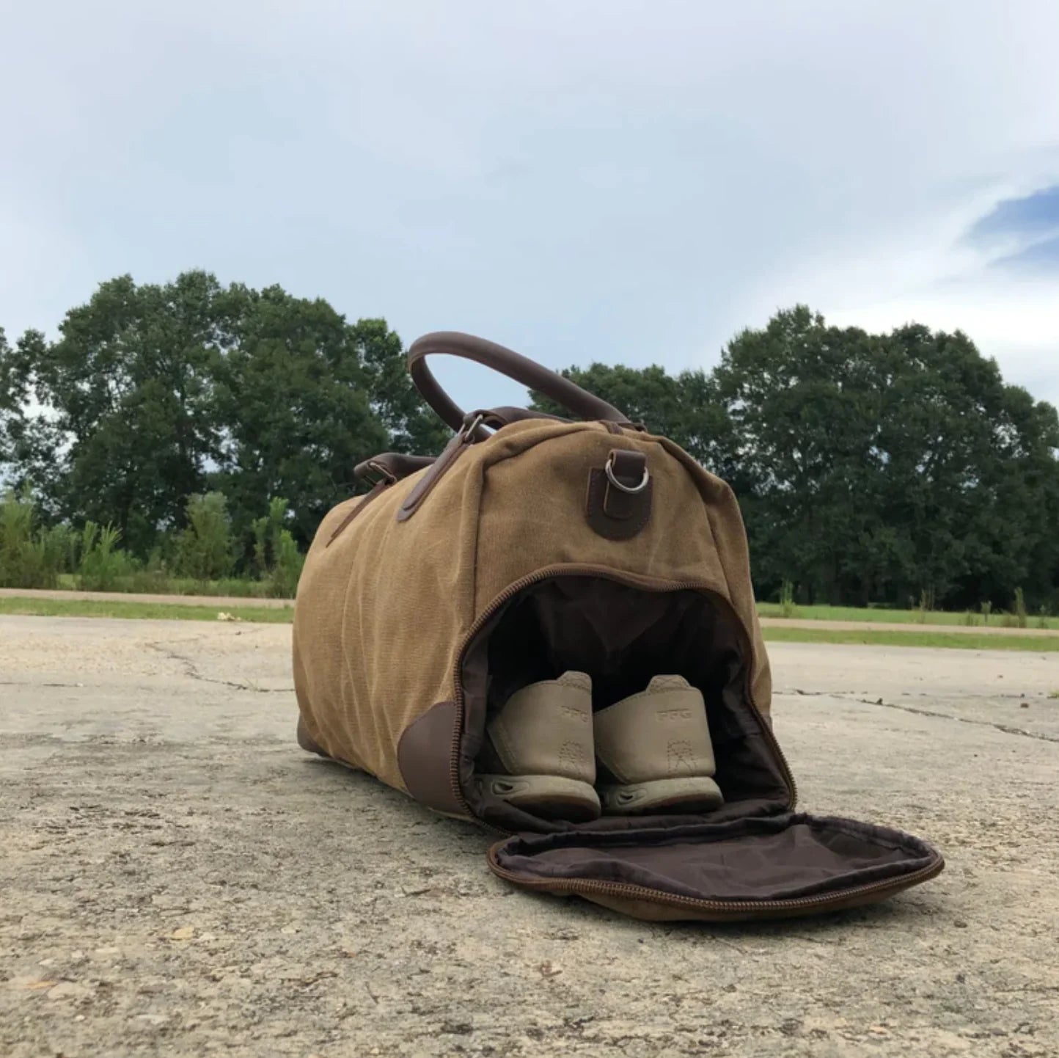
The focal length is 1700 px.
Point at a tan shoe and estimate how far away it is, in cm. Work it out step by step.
Pixel: (544, 751)
Opposite edges: (538, 814), (551, 680)
Apparent size = sqrt((551 - 538)**2 + (814 - 680)**2) = 135 px
Real size ~ 9.3 cm
Depth = focal length * real size / apparent size = 1700 * 9.3 / 135 = 117.1 cm
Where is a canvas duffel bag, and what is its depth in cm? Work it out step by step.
Pixel: (543, 613)
Opposite edges: (373, 460), (855, 905)
Apparent size = sqrt((855 - 373)**2 + (905 - 460)**2) = 656 px
Real size ~ 46.9 cm
Depth = focal length * real size / apparent size = 1700 * 46.9 / 656 = 121.5 cm
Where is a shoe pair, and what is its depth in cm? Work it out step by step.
Pixel: (622, 745)
Opposite edges: (482, 751), (713, 751)
Apparent size = 713 - 482 = 231 px
Real size ~ 16.2 cm
Depth = focal length * real size / apparent size = 1700 * 16.2 / 231 = 119.2 cm
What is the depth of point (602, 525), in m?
1.201
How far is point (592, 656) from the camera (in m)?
1.249
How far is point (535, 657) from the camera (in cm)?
125.8
